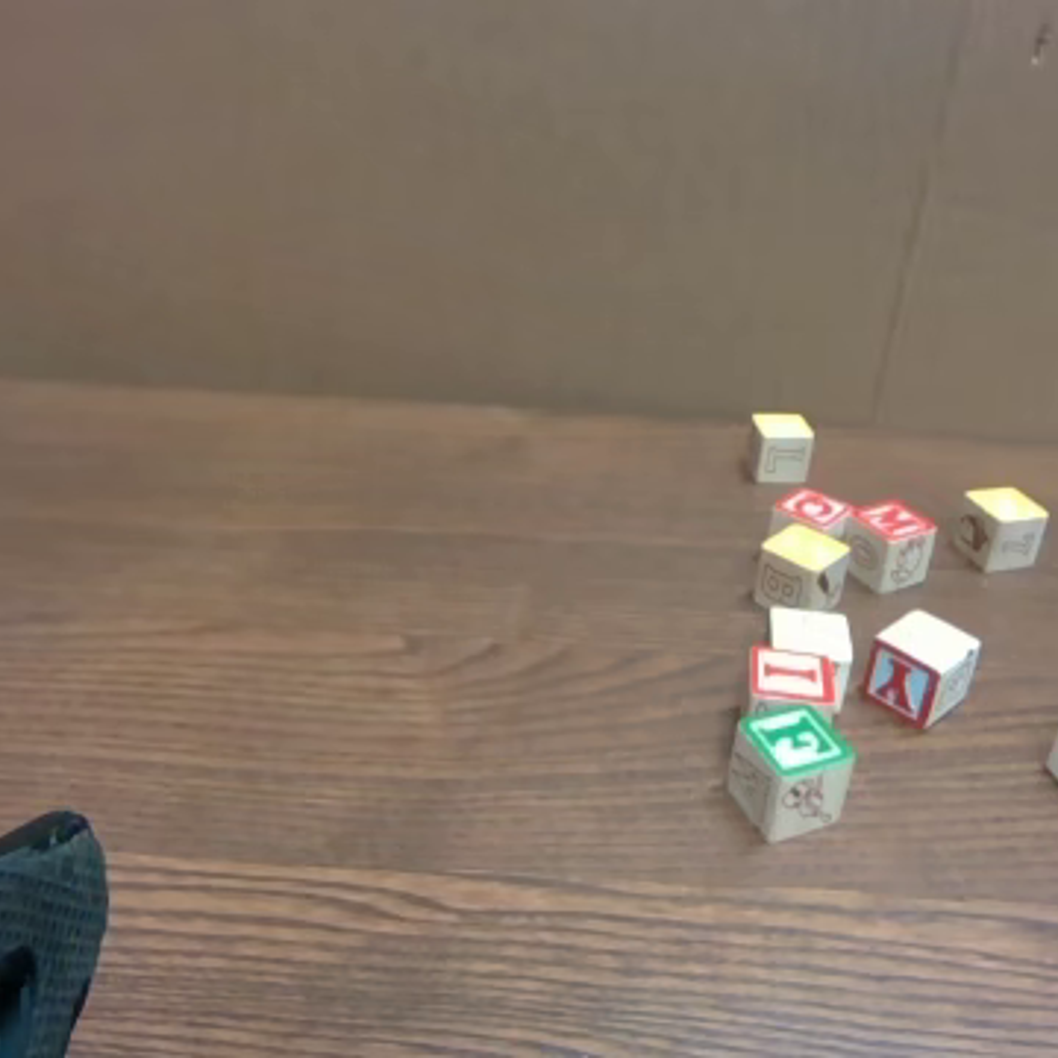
Looking at the pale block at 924,656, how wide is it? Report lengths in millimeters. Number only.
40
Tell me how far into the scene the pale block at 924,656 sits, measured from the camera. Report lengths in millimeters. Number only.
362
